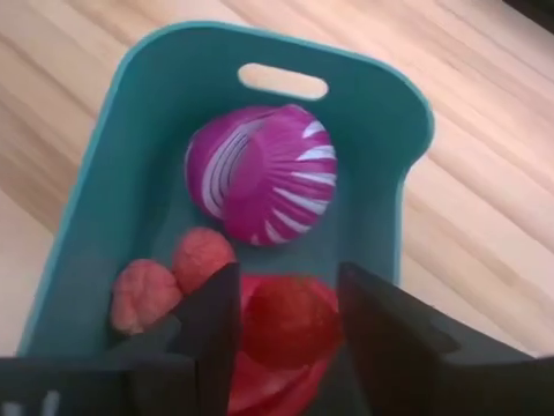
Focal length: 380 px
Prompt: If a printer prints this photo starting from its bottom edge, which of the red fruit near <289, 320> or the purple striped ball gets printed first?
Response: the red fruit

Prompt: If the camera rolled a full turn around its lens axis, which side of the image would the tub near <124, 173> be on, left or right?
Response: left

